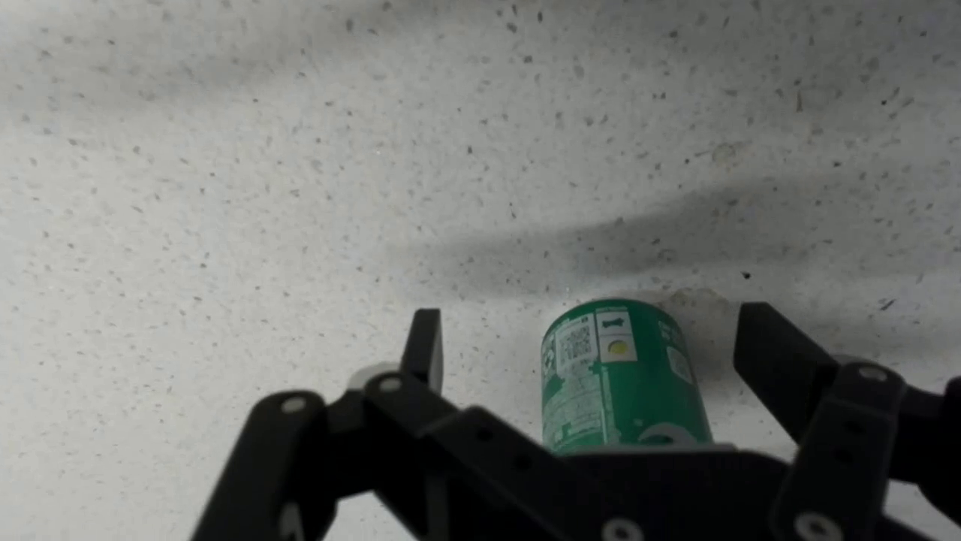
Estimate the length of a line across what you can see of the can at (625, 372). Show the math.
Actual size ≈ 5.4 cm
Edges: (541, 378), (692, 369)
Apparent size = sqrt((692 - 541)^2 + (378 - 369)^2) = 151 px
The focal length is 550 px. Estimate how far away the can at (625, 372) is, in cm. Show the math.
Depth = focal length * actual size / apparent size = 550 * 5.4 / 151 = 19.7 cm
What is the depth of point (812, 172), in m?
0.176
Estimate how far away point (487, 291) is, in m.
0.216
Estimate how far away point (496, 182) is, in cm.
18.5
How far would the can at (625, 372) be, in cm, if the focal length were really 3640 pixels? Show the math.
Depth = focal length * actual size / apparent size = 3640 * 5.4 / 151 = 130.2 cm
